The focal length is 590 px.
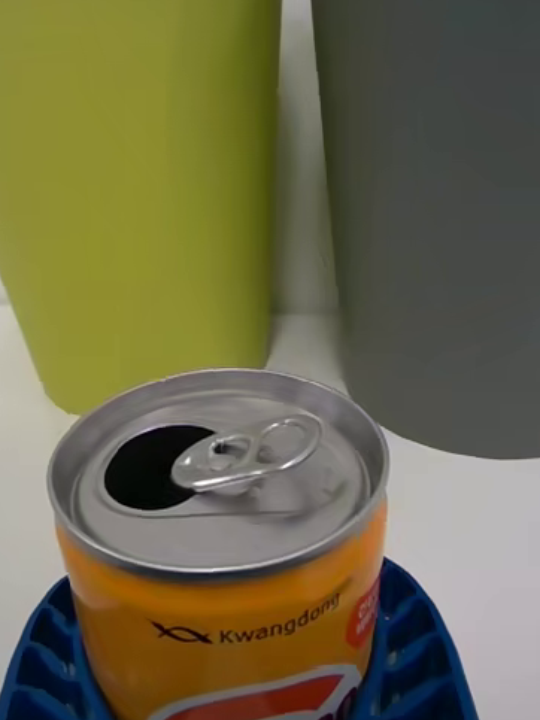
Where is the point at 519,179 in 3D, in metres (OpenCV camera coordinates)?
(0.095, -0.069, 0.233)

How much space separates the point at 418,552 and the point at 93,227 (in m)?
0.212

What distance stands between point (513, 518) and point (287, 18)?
32.5 centimetres

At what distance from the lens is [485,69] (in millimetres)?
215

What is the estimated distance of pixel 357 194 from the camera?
276 mm

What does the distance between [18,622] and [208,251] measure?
0.198 metres

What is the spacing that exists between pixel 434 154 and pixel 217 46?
4.35 inches

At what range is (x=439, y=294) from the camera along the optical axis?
0.271 metres

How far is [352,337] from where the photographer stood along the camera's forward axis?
1.089 ft

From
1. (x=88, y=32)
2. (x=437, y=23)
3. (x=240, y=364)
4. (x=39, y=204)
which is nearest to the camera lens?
(x=437, y=23)

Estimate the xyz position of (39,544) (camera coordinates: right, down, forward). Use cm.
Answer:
(-10.5, 8.5, 25.7)

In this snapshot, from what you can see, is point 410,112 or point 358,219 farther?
point 358,219

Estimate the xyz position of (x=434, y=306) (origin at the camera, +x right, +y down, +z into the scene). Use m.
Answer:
(0.075, -0.024, 0.275)

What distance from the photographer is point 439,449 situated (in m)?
0.313

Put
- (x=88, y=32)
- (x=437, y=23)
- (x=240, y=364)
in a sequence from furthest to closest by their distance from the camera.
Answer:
(x=240, y=364) > (x=88, y=32) > (x=437, y=23)

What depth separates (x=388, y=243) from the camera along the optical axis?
27.3 centimetres

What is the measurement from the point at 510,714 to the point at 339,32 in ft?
0.851

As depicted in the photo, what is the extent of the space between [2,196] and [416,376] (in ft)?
0.737

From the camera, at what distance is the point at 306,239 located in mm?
441

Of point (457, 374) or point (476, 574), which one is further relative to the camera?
point (457, 374)

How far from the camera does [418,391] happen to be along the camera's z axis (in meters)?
0.305

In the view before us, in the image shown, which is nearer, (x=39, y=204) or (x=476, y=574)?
(x=476, y=574)

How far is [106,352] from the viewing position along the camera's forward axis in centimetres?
32.3
